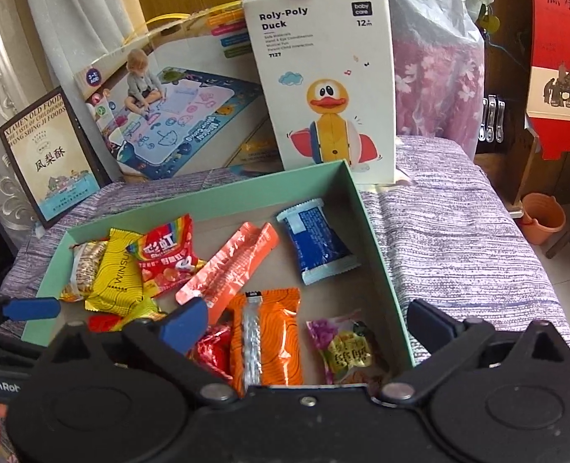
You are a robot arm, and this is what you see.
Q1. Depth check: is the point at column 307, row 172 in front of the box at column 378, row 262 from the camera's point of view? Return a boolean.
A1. False

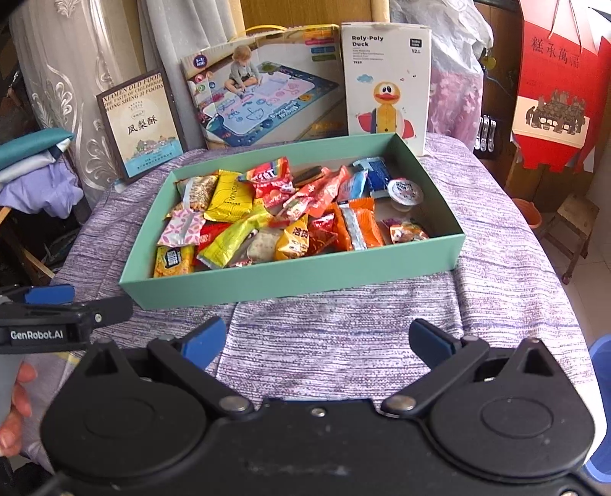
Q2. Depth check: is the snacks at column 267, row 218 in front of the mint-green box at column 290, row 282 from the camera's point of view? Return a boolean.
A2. False

